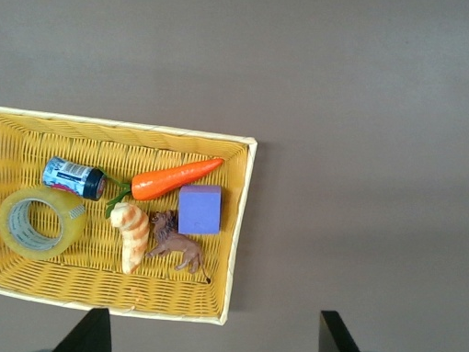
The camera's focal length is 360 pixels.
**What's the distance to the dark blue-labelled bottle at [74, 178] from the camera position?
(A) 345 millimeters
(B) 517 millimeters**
B

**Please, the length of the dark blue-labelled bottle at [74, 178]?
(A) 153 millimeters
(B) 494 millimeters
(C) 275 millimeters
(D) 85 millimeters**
D

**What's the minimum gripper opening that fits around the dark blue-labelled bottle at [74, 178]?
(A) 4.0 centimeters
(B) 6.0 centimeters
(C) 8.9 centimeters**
A

